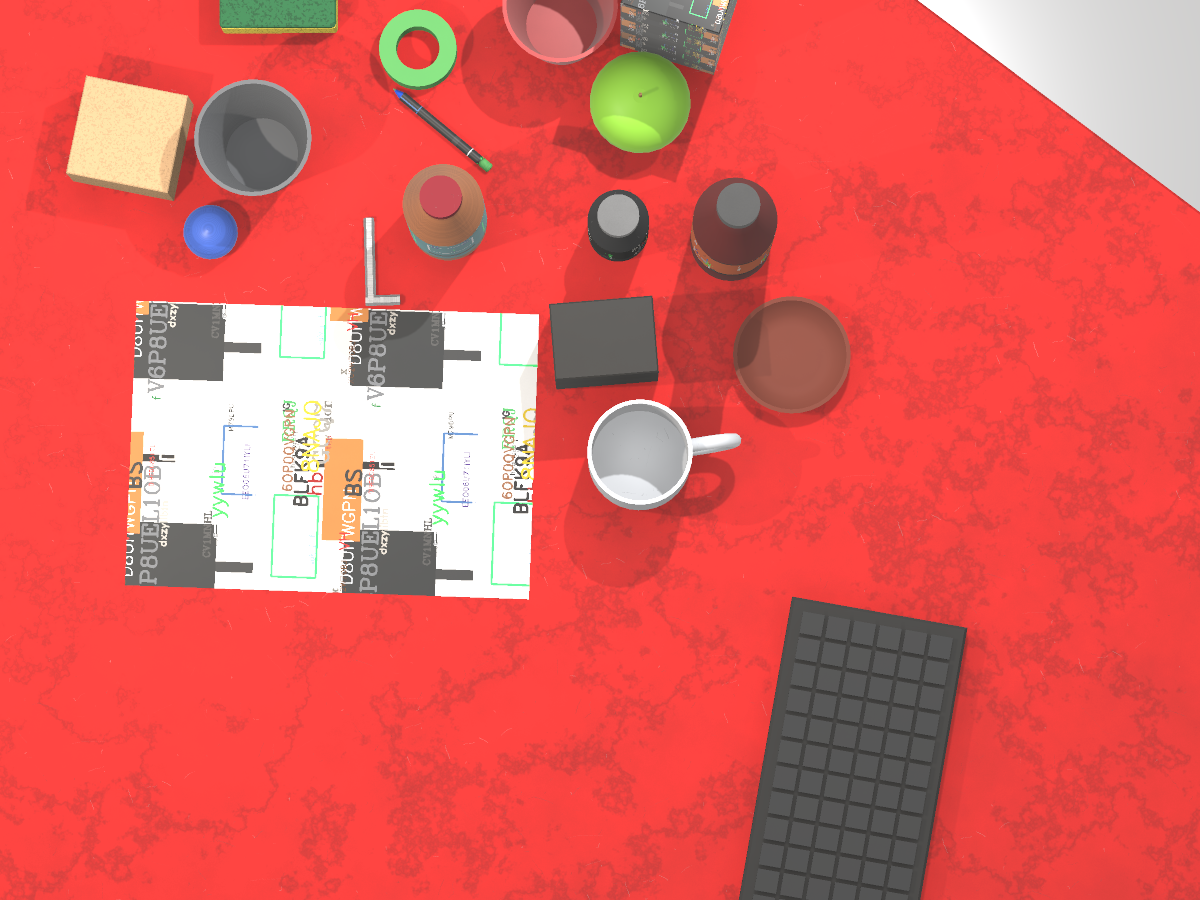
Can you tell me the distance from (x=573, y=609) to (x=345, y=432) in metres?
0.212

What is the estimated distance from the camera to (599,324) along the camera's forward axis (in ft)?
11.636

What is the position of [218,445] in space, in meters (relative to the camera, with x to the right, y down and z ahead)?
(-0.281, -0.003, 3.626)

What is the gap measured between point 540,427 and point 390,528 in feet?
0.436

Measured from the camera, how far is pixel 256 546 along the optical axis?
3621 millimetres

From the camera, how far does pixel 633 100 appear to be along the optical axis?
3574 millimetres

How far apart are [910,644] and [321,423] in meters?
0.462

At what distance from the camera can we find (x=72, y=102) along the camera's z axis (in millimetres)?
3644

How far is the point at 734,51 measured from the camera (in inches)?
143.49

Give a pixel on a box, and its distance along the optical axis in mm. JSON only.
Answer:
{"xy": [129, 138], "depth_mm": 3590}

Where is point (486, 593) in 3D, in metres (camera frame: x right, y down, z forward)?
(-0.083, 0.105, 3.619)

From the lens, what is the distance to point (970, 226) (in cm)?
363.6

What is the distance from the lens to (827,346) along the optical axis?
362.5 cm

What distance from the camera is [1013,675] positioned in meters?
3.614

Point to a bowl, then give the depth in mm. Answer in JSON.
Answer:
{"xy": [791, 354], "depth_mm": 3626}

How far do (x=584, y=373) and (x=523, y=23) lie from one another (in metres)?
0.276
